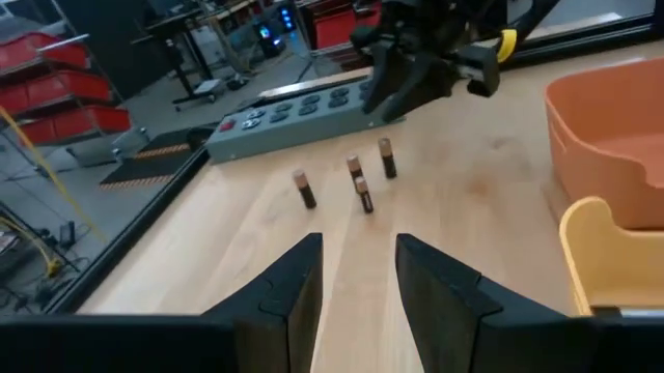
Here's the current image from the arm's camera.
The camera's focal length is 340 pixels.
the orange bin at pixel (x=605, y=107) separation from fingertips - 35.0cm.
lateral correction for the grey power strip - Left.
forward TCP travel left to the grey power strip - 44.5cm.
